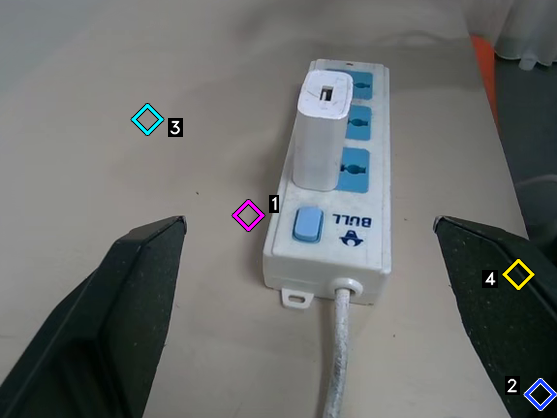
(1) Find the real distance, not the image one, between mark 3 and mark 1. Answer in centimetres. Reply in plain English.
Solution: About 12.3 centimetres.
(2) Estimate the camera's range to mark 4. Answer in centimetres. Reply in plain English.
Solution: Mark 4 sits about 6.9 centimetres away.
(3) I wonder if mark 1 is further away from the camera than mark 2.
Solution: Yes
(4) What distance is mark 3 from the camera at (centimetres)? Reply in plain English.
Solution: Its depth is about 29.0 centimetres.
